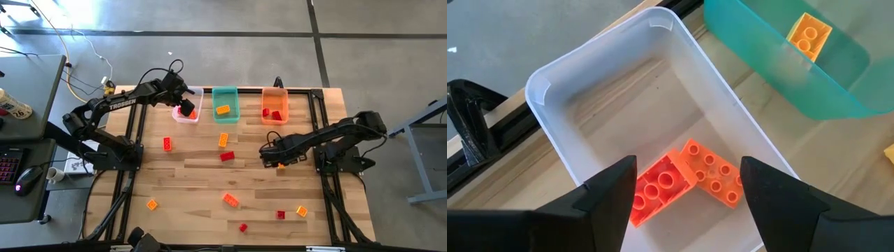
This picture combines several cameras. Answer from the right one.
Input: Straight-line distance, gripper fingertips to the red block located at column 656, row 190? [centimetres] No need to be exact. Answer in a sentence.
Output: The gap between the jaw tips and the red block located at column 656, row 190 is about 8 centimetres.
Input: The yellow-orange block located at column 809, row 34: lateral and vertical shift needed to align the TCP? [centimetres] No need to be exact. Answer in a sentence.
Output: Before approaching the yellow-orange block located at column 809, row 34, the arm must first move 13 centimetres right and 7 centimetres up.
Input: Is the orange-red block located at column 715, row 173 less than 20 centimetres from where the fingers end? Reply YES or NO.
Output: YES
Input: Depth to the yellow-orange block located at column 809, row 34, please. [centimetres] No need to be exact. Answer in a sentence.
Output: The yellow-orange block located at column 809, row 34 sits 23 centimetres from the camera.
